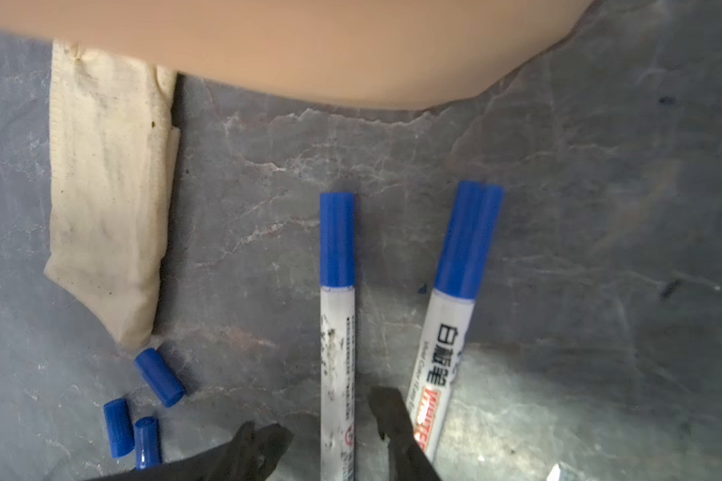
### Is your hand currently to the right of the labelled pen at <444, 342>? (yes/no)
no

### What camera-frame translation would place the scuffed pen at <338, 375> exactly where the labelled pen at <444, 342> is (left/right, up/down, forward/back)? Measure in cm.
3.3cm right, 1.8cm up, 2.3cm back

